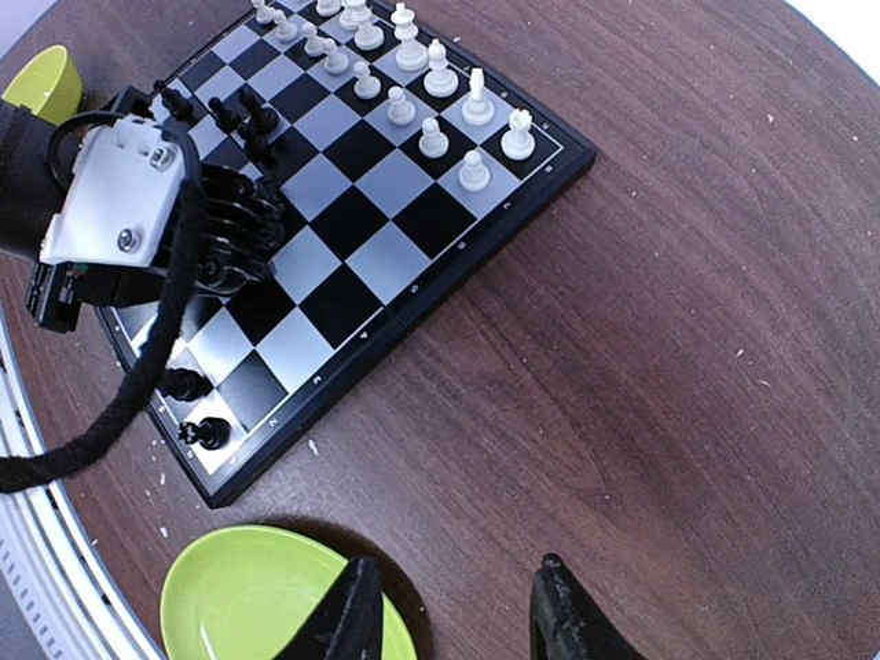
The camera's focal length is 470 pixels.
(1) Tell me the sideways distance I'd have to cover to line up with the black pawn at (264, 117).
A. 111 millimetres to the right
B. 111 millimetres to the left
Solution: B
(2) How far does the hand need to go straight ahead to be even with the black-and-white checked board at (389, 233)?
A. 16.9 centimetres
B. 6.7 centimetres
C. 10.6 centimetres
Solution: A
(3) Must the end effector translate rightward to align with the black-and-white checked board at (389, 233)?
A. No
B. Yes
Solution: A
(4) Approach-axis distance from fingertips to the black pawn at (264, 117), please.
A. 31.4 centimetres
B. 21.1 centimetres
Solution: B
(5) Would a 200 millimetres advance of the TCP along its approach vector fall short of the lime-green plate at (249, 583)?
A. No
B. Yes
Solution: A
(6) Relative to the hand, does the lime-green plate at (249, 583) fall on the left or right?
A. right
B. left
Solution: B
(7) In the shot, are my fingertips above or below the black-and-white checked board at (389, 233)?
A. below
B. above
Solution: A
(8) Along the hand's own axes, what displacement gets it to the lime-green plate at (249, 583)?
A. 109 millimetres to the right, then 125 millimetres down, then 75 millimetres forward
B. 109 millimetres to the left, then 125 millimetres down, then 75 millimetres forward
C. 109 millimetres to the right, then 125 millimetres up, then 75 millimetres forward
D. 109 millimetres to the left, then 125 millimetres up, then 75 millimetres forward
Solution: B
